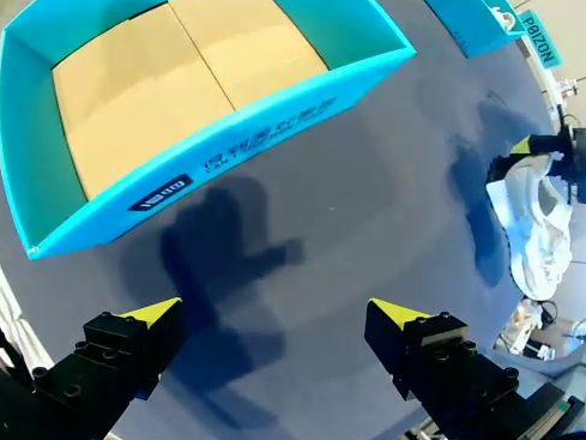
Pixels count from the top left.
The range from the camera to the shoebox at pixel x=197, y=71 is 0.260 meters.
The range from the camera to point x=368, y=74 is 0.186 meters.
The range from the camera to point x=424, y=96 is 0.354 meters.
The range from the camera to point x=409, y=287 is 0.347 meters.
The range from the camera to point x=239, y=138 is 0.175 meters.
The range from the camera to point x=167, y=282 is 0.262 meters.
